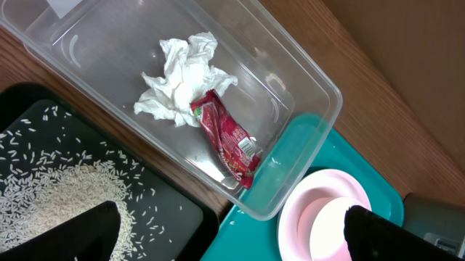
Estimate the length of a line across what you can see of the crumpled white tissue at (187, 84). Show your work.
True size ~ 12.4 cm
Edges: (175, 124), (203, 33)
Size in pixels = sqrt((203 - 175)**2 + (124 - 33)**2) = 95 px
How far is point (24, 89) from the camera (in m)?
0.258
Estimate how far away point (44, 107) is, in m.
0.266
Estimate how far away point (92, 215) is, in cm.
7.8
